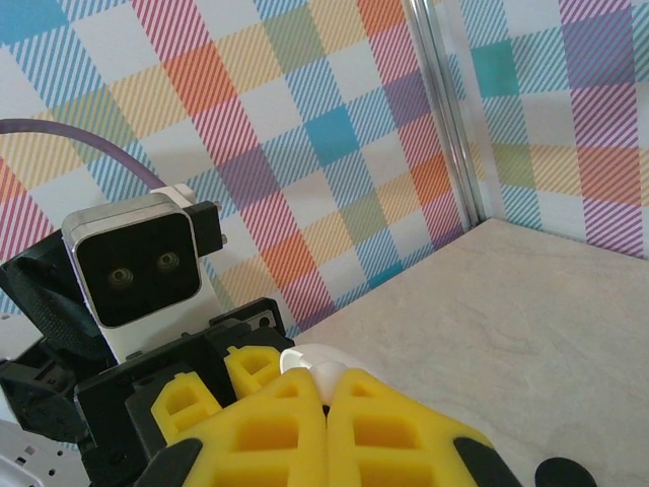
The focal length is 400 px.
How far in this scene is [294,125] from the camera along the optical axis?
2.312ft

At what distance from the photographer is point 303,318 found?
32.02 inches

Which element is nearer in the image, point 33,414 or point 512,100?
point 33,414

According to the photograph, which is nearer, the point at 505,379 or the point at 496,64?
the point at 505,379

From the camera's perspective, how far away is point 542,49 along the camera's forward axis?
580 millimetres

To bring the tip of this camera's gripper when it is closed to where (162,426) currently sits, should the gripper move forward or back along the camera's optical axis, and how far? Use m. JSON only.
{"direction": "forward", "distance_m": 0.034}

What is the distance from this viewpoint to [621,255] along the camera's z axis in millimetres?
604

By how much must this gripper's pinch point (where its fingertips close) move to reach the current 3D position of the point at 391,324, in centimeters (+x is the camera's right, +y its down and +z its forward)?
(12.1, 9.9, 58.1)

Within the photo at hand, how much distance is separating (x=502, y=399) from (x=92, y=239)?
487 mm

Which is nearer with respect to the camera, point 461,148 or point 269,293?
point 269,293

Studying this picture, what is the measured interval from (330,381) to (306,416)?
0.051 feet

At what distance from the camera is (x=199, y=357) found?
16.8cm

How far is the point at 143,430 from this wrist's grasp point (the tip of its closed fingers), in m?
0.073

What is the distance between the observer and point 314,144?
0.728 metres

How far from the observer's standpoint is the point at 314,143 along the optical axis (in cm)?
72.7

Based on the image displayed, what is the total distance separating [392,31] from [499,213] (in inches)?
16.59

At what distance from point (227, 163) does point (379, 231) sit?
0.338 meters

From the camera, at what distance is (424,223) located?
0.869 metres

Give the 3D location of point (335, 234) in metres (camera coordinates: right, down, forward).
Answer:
(0.030, -0.020, 0.791)

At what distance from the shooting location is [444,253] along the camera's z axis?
80.2cm

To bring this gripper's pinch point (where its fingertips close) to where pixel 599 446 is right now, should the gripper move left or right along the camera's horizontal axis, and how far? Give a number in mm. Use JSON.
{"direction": "right", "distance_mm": 275}

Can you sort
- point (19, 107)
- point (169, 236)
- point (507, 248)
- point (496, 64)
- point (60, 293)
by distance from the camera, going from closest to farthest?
point (169, 236)
point (60, 293)
point (19, 107)
point (496, 64)
point (507, 248)

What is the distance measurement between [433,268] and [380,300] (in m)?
0.125

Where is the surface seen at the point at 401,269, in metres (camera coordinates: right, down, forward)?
(0.178, 0.054, 0.876)

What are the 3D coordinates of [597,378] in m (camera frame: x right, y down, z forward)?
(0.316, 0.153, 0.449)

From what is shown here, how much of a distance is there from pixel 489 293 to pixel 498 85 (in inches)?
14.05

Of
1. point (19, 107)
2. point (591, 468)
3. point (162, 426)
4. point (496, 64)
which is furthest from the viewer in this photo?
point (496, 64)
